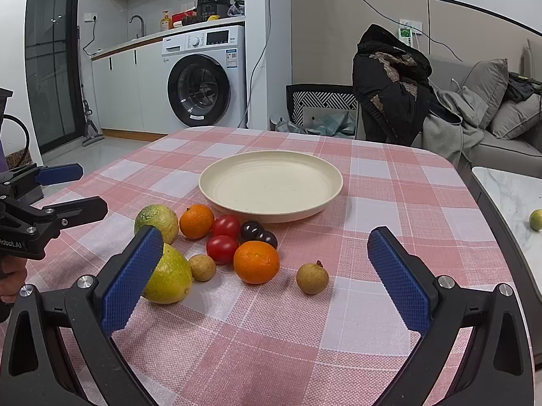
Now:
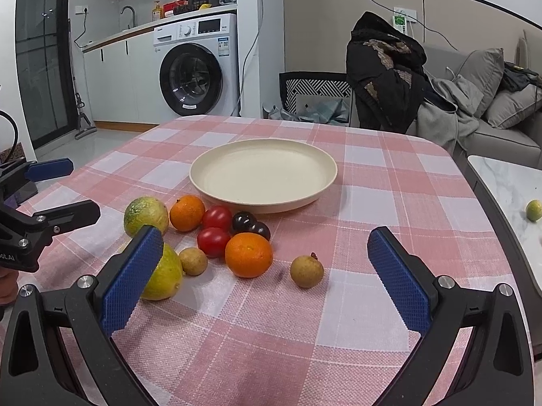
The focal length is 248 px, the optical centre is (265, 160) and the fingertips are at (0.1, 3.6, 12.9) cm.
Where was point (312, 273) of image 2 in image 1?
[317, 280]
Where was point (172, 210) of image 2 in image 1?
[182, 218]
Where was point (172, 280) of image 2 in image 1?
[182, 285]
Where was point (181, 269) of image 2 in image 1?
[191, 275]
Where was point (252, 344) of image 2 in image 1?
[258, 347]
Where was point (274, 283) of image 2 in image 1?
[280, 289]
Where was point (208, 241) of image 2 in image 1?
[217, 248]
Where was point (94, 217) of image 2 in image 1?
[101, 213]
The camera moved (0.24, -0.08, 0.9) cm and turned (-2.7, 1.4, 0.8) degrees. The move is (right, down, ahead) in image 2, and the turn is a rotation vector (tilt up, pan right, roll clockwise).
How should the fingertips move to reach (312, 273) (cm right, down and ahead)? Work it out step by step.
Same point in image 1: (317, 280)
Lens distortion: too large to triangulate
Estimated depth ≈ 17.2 cm
Right of the camera ≈ 3.6 cm
Down from the camera ≈ 8.6 cm
From the fingertips = (right, down, depth) - fingertips = (3.6, 8.6, 17.2) - (0.1, 3.6, 12.9) = (3.5, 5.0, 4.3) cm
Between the fingers? no
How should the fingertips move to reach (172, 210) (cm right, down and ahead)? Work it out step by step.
Same point in image 1: (182, 218)
Lens distortion: small
With the camera's turn undone = (182, 218) rotated by (2.7, -1.4, -0.8) degrees = (177, 207)
Disparity in x = 177 - 172 = 5 px, too small to triangulate
Estimated depth ≈ 23.6 cm
Right of the camera ≈ -9.5 cm
Down from the camera ≈ 5.0 cm
From the fingertips = (right, down, depth) - fingertips = (-9.5, 5.0, 23.6) - (0.1, 3.6, 12.9) = (-9.6, 1.4, 10.7) cm
Between the fingers? no
